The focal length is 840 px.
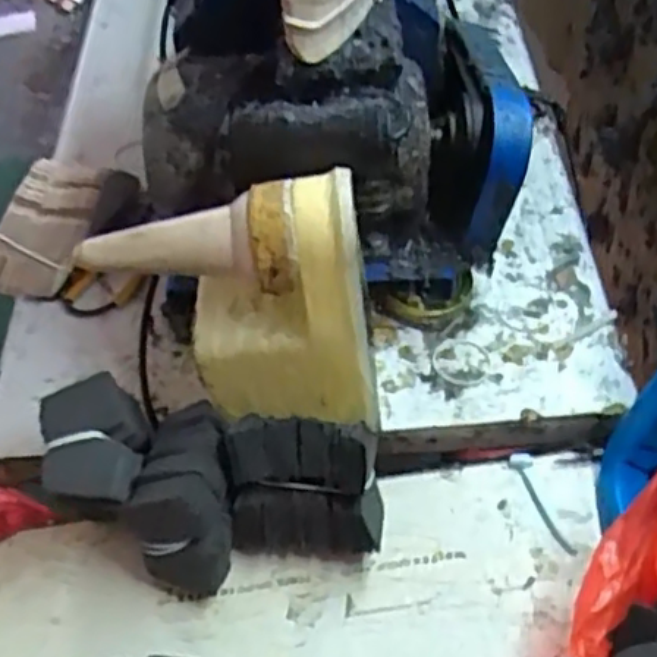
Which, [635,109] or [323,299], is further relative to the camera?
[635,109]

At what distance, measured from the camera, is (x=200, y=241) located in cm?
54.0

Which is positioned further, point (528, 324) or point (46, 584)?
point (528, 324)

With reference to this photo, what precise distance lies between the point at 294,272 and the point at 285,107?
0.393 feet

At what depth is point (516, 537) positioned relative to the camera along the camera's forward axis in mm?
621

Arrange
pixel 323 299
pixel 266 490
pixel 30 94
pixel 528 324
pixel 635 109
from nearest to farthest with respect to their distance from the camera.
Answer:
1. pixel 323 299
2. pixel 266 490
3. pixel 528 324
4. pixel 635 109
5. pixel 30 94

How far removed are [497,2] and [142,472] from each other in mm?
776

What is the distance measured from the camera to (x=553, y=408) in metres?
0.659

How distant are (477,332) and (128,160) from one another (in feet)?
1.397

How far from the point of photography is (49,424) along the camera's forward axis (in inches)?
23.05

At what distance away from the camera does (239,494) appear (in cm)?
58.4

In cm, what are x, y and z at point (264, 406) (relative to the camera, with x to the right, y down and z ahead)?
(-4.5, 5.5, 60.0)

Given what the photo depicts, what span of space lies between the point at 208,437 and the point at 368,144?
23.0 cm

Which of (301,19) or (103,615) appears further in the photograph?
(103,615)

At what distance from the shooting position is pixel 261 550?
0.623 m

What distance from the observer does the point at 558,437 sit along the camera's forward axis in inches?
26.22

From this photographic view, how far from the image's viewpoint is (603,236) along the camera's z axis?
1.425m

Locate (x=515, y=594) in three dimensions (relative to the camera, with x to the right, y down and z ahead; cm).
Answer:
(13.3, 18.8, 59.6)

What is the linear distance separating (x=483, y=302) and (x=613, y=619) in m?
0.302

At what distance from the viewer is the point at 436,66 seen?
0.769 meters

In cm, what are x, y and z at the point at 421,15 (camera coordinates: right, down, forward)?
(7.9, -26.6, 69.8)

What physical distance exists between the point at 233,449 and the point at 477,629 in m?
0.209

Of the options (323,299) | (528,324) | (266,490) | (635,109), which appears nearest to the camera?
(323,299)
